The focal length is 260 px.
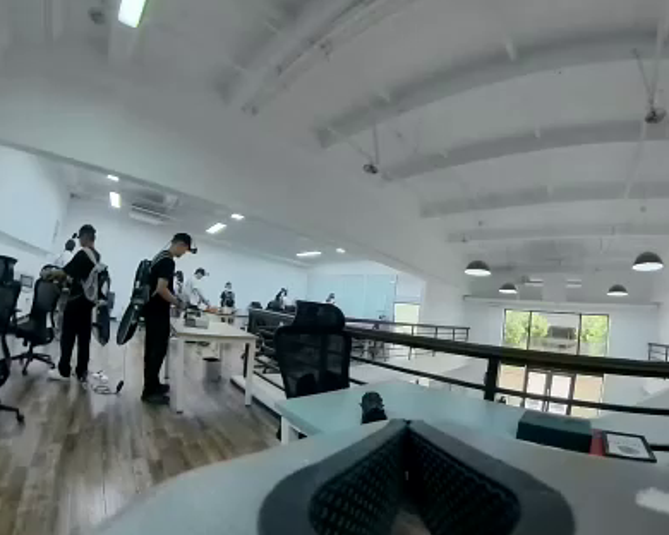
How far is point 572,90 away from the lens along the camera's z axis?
1.834 meters

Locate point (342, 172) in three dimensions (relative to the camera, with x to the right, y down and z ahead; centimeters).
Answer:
(9.2, -159.7, 429.7)

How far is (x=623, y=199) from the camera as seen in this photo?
260.8 centimetres

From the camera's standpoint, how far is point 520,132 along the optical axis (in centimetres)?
281.3

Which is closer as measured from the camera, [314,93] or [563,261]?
[314,93]

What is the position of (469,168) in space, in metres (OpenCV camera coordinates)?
(2.159, -1.715, 3.819)

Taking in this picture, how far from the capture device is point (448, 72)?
7.429ft

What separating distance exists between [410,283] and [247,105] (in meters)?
4.388

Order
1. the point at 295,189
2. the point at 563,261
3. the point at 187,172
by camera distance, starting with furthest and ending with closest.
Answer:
the point at 563,261
the point at 295,189
the point at 187,172

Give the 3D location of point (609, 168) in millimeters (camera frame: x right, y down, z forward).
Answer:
(4031, -1700, 2455)

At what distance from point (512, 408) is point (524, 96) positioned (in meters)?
3.340

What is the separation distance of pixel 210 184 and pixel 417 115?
2668mm

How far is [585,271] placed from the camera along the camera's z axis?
412.0cm

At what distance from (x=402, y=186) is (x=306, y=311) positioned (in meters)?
4.113

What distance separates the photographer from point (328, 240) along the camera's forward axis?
416.6 centimetres

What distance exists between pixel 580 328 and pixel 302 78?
274.83 inches

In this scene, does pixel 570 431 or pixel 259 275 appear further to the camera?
pixel 259 275

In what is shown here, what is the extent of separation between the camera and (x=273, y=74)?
8.042 ft

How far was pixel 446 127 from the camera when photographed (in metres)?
3.160

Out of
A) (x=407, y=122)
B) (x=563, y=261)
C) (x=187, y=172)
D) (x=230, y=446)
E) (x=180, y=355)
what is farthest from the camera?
(x=563, y=261)

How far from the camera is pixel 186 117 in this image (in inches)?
106.20

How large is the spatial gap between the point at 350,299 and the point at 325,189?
8.740 feet

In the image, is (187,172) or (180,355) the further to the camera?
(187,172)
